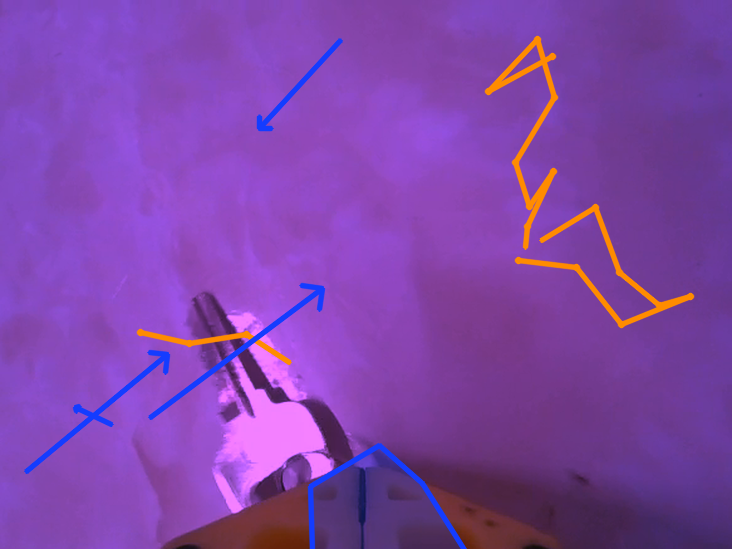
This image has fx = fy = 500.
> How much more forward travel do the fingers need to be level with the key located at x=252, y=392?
That'd be 1.9 centimeters.
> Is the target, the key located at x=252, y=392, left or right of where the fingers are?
Confirmed: left.
